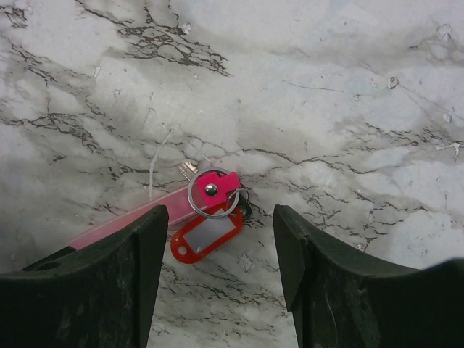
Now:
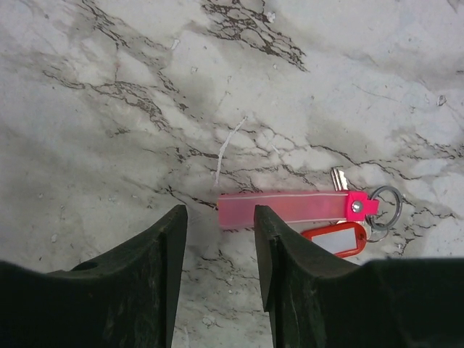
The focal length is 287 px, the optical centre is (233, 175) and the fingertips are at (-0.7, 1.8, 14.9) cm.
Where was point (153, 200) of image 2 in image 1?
[93, 217]
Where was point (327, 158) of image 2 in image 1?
[262, 160]
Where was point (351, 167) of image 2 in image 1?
[292, 167]
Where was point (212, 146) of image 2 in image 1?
[142, 162]
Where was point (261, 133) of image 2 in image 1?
[189, 144]
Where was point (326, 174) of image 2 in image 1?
[263, 177]
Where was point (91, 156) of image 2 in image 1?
[35, 182]
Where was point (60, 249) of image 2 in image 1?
[19, 266]
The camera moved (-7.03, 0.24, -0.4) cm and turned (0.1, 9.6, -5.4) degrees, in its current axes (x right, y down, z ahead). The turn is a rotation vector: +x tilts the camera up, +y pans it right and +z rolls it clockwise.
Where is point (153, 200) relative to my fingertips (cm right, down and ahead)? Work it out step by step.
Match in image 1: (93, 217)
Lens distortion: small
With the camera's turn undone = (93, 217) rotated by (-0.1, -9.6, 5.4) degrees = (24, 205)
Disparity in x = 24 − 153 = -129 px
Pixels from centre = 24 − 233 = -209 px
Depth = (focal length × move right − pixels from centre × move ahead) ÷ disparity = (287 × (-7.03) − (-209) × (-0.4)) ÷ (-129) = (-2017.61 − 83.6) ÷ (-129) = -2101.21 ÷ (-129) = 16.3 cm
Right of the camera = (x − centre x) × depth ÷ focal length = (153 − 233) × 16.3 ÷ 287 = -4.5 cm
Down from the camera = (y − centre y) × depth ÷ focal length = (200 − 175) × 16.3 ÷ 287 = 1.4 cm
Offset = (right, down, depth) − fingertips = (-4.5, 1.4, 16.3) − (-0.7, 1.8, 14.9) = (-3.8, -0.4, 1.4) cm
Would the fingertips close on that exact spot? maybe
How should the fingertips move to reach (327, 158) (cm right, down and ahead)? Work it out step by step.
Match in image 1: (262, 160)
Lens distortion: small
With the camera's turn undone = (262, 160) rotated by (-0.1, -9.6, 5.4) degrees = (215, 161)
Disparity in x = 215 − 327 = -112 px
Pixels from centre = 215 − 233 = -18 px
Depth = (focal length × move right − pixels from centre × move ahead) ÷ disparity = (287 × (-7.03) − (-18) × (-0.4)) ÷ (-112) = (-2017.61 − 7.2) ÷ (-112) = -2024.81 ÷ (-112) = 18.1 cm
Right of the camera = (x − centre x) × depth ÷ focal length = (327 − 233) × 18.1 ÷ 287 = 5.9 cm
Down from the camera = (y − centre y) × depth ÷ focal length = (158 − 175) × 18.1 ÷ 287 = -1.1 cm
Offset = (right, down, depth) − fingertips = (5.9, -1.1, 18.1) − (-0.7, 1.8, 14.9) = (6.6, -2.9, 3.2) cm
Would the fingertips close on that exact spot? no
